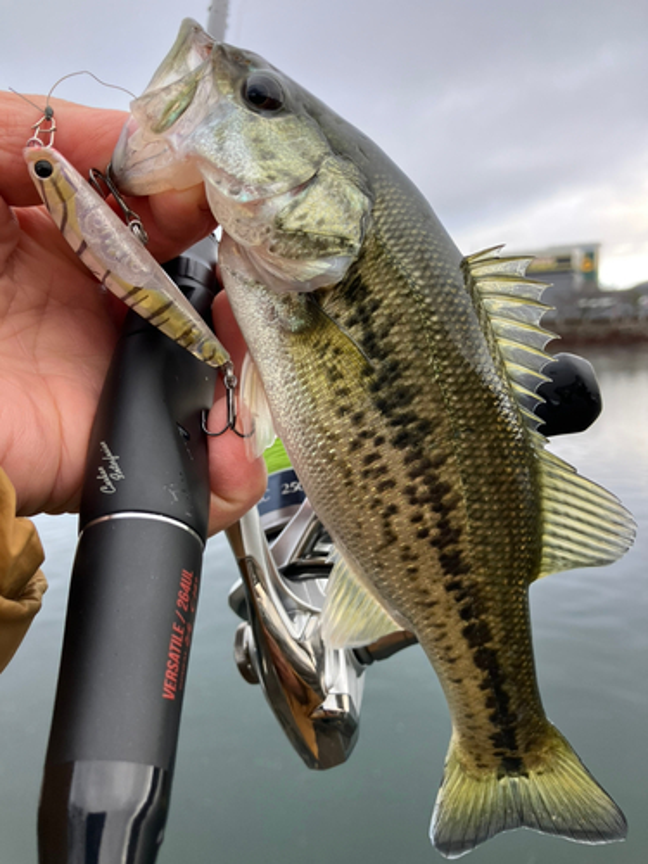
Q: Find the true width of the fishing lure seen at (x=114, y=247). Answer in cm. Reply in plain English.
A: The width of the fishing lure seen at (x=114, y=247) is 1.3 centimeters.
Q: What's the depth to the fishing lure seen at (x=114, y=247), in cm? Reply in plain English.
A: The camera is separated from the fishing lure seen at (x=114, y=247) by 15.2 centimeters.
Q: What size is the fishing lure seen at (x=114, y=247) along its longest edge, in cm? Reply in plain English.
A: The physical length of the fishing lure seen at (x=114, y=247) comes to roughly 6.0 centimeters.
